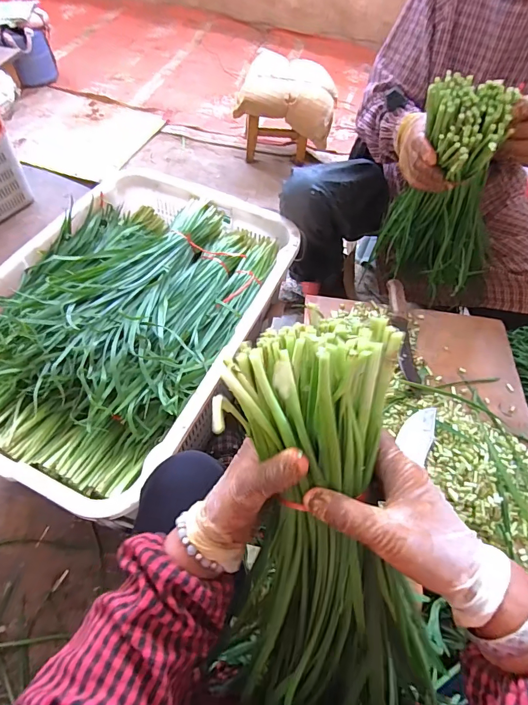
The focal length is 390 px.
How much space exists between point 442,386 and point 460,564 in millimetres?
515

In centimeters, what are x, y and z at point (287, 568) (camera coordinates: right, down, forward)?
(1.9, 17.3, 31.2)

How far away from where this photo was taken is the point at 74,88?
1840mm

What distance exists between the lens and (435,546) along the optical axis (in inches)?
10.03

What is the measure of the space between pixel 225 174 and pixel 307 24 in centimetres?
132.0

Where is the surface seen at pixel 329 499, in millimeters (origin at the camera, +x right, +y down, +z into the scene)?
(46, 104, 274)

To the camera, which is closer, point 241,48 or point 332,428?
point 332,428

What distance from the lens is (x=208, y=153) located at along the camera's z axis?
5.110 ft

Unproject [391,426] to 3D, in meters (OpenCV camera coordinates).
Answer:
(0.215, 0.125, 0.657)

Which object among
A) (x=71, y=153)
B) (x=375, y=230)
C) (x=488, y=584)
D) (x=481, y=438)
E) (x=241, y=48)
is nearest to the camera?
(x=488, y=584)

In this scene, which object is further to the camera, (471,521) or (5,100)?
(5,100)

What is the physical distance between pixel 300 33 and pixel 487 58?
184.9 cm

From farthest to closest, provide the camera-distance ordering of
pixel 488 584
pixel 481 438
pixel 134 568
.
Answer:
pixel 481 438, pixel 134 568, pixel 488 584

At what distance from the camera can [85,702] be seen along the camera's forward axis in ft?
0.881

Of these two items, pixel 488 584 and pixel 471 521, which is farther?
pixel 471 521

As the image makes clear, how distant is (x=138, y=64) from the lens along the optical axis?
1.929 m

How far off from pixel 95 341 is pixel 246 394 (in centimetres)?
45.5

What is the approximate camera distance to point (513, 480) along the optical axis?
0.611 metres

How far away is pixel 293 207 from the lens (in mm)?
815

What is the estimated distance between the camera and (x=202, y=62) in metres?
1.972

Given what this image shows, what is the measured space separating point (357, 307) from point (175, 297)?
0.372 meters

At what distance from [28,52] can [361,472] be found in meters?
2.265

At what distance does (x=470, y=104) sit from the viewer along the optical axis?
49.3cm
